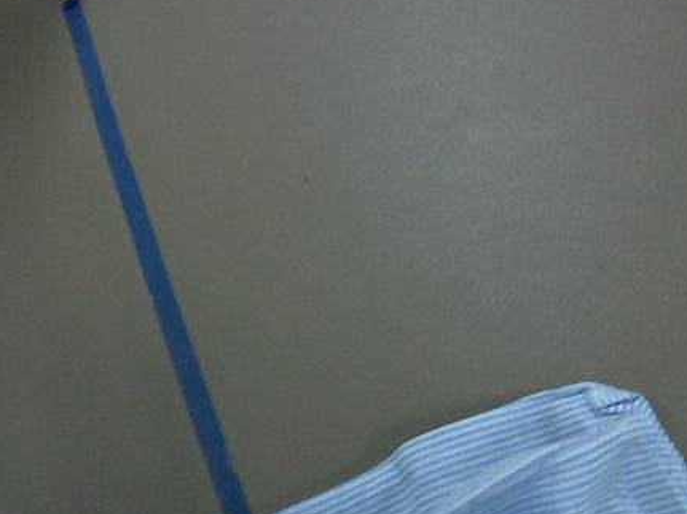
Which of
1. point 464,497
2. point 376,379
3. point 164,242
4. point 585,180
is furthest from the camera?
point 164,242

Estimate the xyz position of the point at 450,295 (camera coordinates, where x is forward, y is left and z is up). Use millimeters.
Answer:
(281, -41, -15)

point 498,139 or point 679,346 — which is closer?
point 679,346

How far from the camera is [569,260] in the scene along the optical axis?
279mm

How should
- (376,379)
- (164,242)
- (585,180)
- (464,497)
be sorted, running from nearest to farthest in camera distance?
(464,497)
(376,379)
(585,180)
(164,242)

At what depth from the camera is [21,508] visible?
273 mm

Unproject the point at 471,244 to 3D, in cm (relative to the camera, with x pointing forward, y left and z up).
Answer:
(29.0, -5.0, 0.5)

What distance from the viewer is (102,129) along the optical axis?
0.348 meters

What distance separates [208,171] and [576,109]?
0.518 ft

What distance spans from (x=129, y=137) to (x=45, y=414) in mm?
132

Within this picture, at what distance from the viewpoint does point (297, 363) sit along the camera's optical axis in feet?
0.916

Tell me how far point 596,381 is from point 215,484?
14.1cm

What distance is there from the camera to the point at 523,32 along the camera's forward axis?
0.330 m

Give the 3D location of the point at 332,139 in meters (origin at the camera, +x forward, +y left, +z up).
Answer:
(0.323, 0.005, 0.051)

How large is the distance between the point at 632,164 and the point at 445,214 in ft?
0.243

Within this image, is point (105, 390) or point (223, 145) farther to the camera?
point (223, 145)

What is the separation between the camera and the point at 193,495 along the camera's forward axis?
0.864ft

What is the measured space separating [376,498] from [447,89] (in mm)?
176

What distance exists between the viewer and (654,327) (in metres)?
0.262

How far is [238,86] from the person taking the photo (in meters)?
0.345

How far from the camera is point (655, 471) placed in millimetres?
235

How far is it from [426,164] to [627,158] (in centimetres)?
7.8

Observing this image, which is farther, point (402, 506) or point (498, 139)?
point (498, 139)
